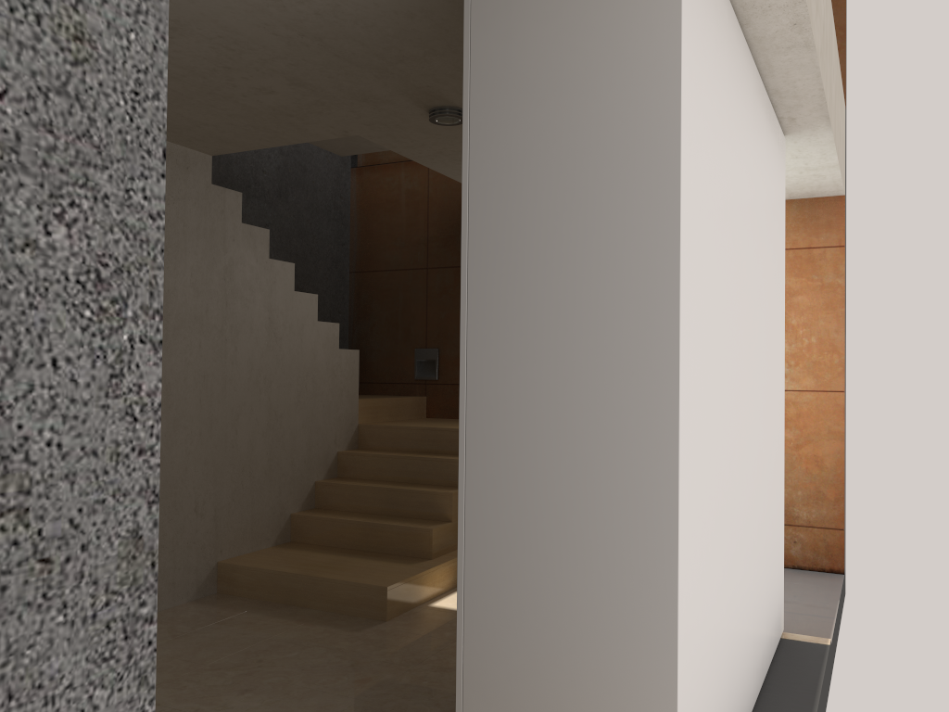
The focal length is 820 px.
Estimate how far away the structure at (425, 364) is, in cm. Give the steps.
Opposite edges: (426, 348), (426, 380)
Real size: about 26.9 cm
Size in pixels = 380 - 348 = 32 px
Depth = focal length * real size / size in pixels = 820 * 26.9 / 32 = 689.3 cm
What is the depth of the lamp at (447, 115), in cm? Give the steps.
Opposite edges: (428, 116), (462, 116)
Real size: about 15.7 cm
Size in pixels = 462 - 428 = 34 px
Depth = focal length * real size / size in pixels = 820 * 15.7 / 34 = 378.6 cm
